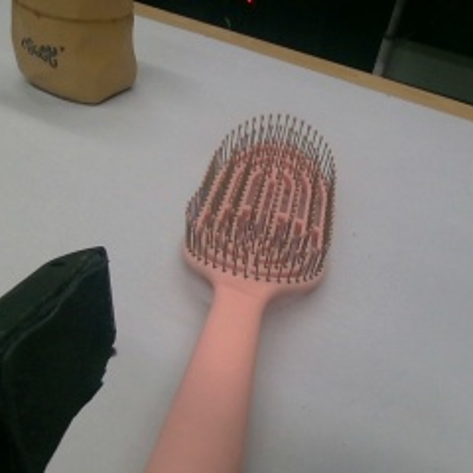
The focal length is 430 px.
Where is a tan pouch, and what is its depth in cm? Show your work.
Position in the image: (71, 34)
Edges: (14, 52), (133, 52)
Size in pixels = 133 - 14 = 119 px
Real size ≈ 8.2 cm
Distance from the camera = focal length × real size / size in pixels = 430 × 8.2 / 119 = 29.6 cm
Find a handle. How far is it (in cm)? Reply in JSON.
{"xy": [200, 448], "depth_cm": 11.6}
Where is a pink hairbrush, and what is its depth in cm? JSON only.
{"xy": [237, 257], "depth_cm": 19.1}
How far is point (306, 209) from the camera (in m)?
0.231
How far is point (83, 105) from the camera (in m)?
0.308
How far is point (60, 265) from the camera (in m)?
0.080
